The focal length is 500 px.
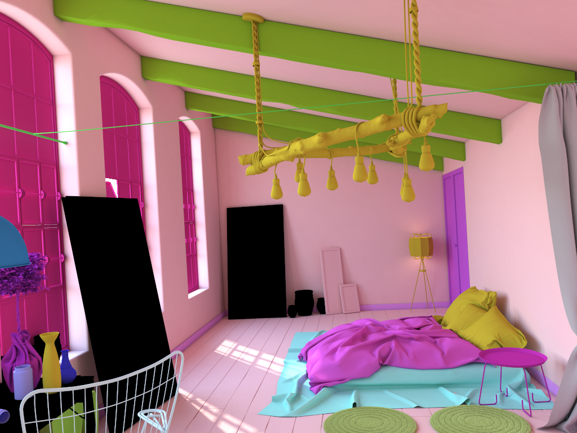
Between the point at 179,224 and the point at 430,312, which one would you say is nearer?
the point at 179,224

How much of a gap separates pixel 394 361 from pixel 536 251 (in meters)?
1.88

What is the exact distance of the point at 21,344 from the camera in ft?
11.0

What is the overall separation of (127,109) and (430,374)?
493cm

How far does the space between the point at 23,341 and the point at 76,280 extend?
1.54 meters

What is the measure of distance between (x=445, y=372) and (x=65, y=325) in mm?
3896

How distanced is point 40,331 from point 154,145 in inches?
125

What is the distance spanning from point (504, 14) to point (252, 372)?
473 centimetres

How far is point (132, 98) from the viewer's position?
6.70 m

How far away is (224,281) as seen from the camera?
10.2 metres

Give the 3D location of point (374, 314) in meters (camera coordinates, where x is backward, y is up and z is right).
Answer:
(-9.41, -1.74, 1.62)

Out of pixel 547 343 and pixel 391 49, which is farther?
pixel 547 343

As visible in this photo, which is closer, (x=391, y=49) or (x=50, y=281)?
(x=391, y=49)

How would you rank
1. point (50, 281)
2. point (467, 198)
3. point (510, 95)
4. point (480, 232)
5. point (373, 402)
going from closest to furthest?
point (510, 95) < point (50, 281) < point (373, 402) < point (480, 232) < point (467, 198)

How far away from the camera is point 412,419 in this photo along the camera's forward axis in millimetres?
4433

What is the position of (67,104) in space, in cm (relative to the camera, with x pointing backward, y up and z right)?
(-486, 114, -215)

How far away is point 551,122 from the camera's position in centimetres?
388

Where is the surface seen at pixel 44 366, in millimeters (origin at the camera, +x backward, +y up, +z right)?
(-3224, -928, -1572)

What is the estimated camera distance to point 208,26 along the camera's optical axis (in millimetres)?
4410

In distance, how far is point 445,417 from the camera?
444 cm

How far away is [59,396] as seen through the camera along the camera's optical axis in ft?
10.5

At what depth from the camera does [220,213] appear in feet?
33.6

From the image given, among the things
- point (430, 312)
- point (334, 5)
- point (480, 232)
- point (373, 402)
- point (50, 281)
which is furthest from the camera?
point (430, 312)
